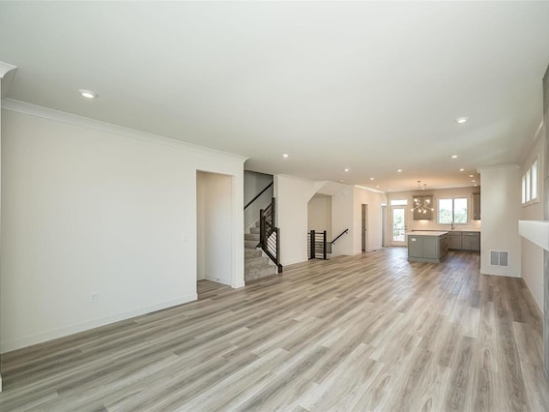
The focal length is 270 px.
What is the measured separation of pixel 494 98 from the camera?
2.86 meters

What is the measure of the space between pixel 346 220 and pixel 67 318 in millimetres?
8678

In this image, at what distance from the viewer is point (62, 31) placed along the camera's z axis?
6.23 ft

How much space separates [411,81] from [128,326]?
14.9ft

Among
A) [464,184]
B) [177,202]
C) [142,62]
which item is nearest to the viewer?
[142,62]

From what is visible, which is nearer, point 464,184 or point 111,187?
point 111,187

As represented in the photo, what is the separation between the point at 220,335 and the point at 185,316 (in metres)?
0.93

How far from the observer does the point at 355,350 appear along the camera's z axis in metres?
3.02

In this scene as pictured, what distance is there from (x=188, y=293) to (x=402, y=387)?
3.63 meters

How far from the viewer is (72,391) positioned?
2.41 metres

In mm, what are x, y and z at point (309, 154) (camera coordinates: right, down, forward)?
(728, -1054, 5475)

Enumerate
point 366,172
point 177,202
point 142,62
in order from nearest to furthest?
point 142,62, point 177,202, point 366,172

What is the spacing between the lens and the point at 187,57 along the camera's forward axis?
2.17 meters

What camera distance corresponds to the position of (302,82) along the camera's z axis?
2556 mm

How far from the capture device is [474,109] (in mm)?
3177

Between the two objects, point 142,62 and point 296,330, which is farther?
point 296,330

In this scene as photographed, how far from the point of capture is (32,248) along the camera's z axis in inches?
128

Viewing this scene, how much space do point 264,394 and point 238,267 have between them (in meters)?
3.56

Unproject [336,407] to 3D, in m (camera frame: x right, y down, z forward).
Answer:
(0.50, 1.59, 2.12)

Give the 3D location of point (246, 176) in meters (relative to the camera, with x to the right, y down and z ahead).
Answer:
(-0.85, -0.93, 8.50)

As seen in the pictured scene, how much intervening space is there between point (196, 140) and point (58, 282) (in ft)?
8.99

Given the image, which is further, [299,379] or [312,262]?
[312,262]

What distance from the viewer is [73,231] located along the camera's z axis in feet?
11.7
